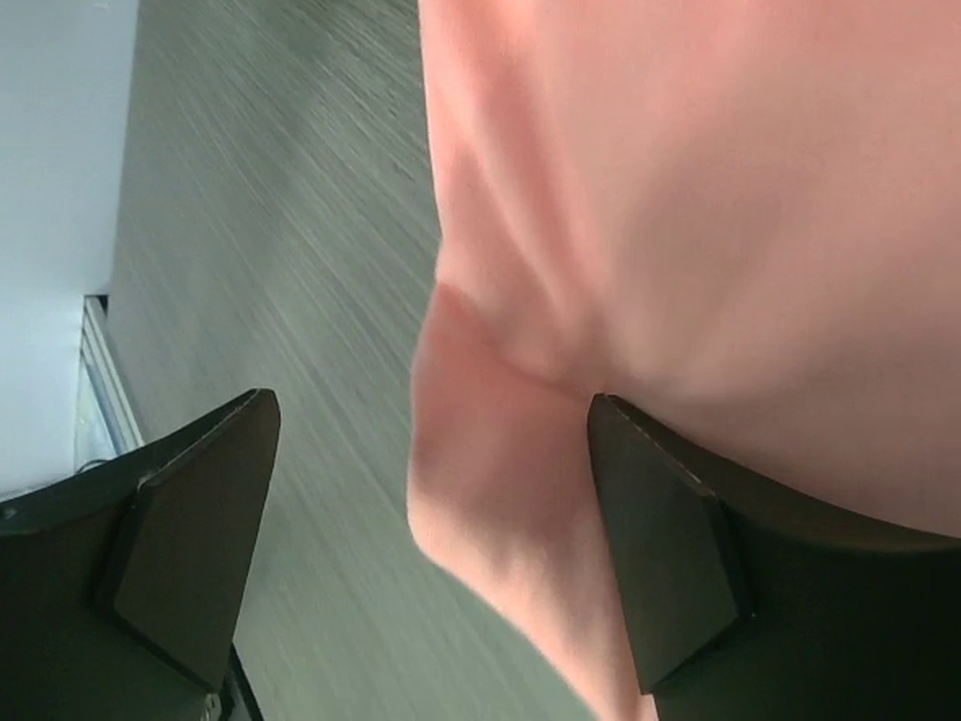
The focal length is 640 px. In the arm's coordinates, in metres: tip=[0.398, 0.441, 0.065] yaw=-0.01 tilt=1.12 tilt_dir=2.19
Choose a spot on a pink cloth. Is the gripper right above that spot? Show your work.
Pink cloth: at (684, 152)
Where the gripper would land: (521, 392)
Offset right in the image ≈ 0.041 m
Offset up in the image ≈ 0.057 m
Image right, in the arm's axes = (cos(yaw), sin(yaw)) = (cos(-0.01), sin(-0.01)) = (1.000, -0.010)
Image up, in the arm's axes = (-sin(yaw), cos(yaw)) = (0.010, 1.000)
Move = offset right × image right + offset up × image up = 0.041 × (1.000, -0.010) + 0.057 × (0.010, 1.000) = (0.042, 0.057) m
Target = tip + move = (0.398, 0.441) + (0.042, 0.057) = (0.440, 0.498) m
Length of the move = √(0.042² + 0.057²) = 0.071 m
Lined up (within 0.02 m)? 0.071 ≥ 0.02, so no
